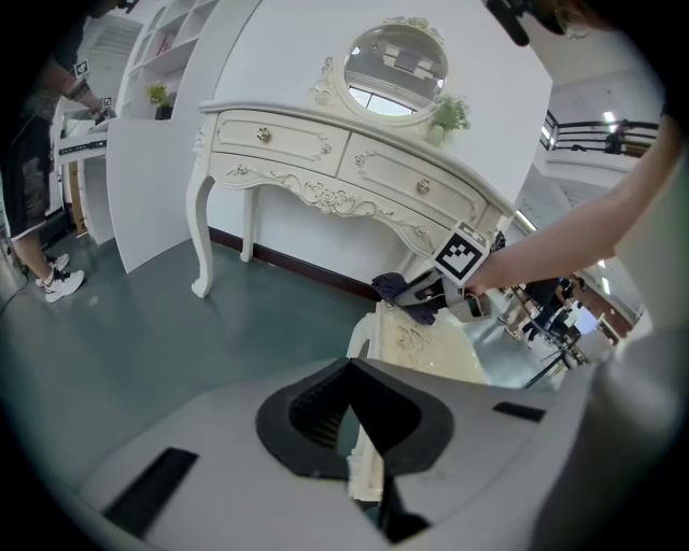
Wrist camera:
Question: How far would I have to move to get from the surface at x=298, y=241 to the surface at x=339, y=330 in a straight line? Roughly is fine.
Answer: Around 56cm

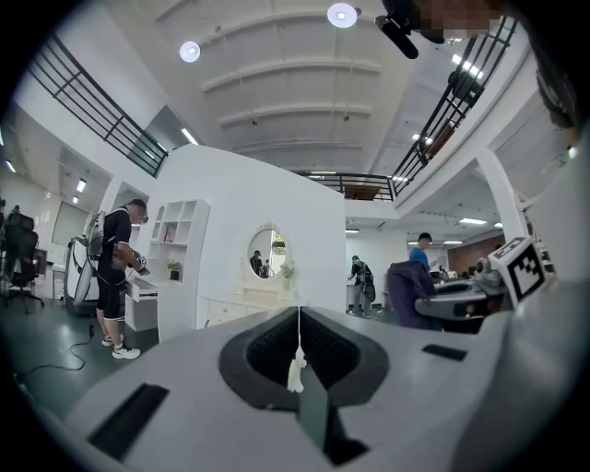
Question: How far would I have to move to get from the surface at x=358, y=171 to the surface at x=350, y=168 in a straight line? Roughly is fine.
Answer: Around 41cm

